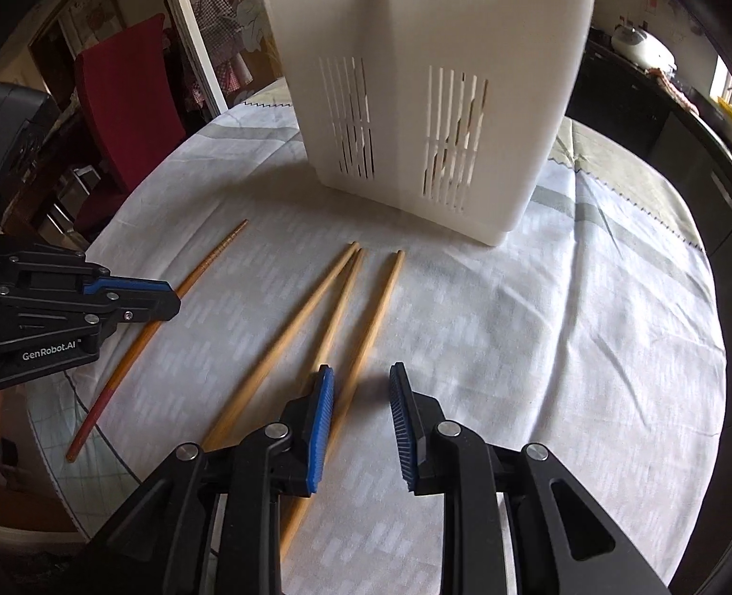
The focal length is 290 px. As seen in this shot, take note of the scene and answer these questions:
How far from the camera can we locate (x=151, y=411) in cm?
12.6

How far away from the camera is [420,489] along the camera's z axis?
0.210 ft

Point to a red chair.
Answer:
(122, 85)

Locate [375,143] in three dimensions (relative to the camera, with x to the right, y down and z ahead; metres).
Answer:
(0.005, -0.080, 0.138)

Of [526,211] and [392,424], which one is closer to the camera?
[392,424]

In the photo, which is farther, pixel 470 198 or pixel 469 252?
pixel 469 252

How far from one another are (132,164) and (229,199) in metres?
0.877

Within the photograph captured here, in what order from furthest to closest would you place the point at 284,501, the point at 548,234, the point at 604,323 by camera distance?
the point at 548,234
the point at 604,323
the point at 284,501

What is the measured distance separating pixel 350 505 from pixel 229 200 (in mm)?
213

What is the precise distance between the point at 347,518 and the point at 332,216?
0.545 feet

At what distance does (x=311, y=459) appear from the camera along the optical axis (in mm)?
68

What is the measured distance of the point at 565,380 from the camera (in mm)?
119

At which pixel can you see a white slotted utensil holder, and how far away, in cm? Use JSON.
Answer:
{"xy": [437, 118], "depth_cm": 10.7}

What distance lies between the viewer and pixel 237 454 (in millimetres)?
63

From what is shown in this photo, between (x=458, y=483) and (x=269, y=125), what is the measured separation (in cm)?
31.8

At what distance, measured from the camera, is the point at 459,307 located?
5.64 inches

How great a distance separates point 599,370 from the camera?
0.387 feet

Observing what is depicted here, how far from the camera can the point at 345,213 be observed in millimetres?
179

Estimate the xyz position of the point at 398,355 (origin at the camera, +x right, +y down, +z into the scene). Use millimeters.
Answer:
(15, 27, 134)
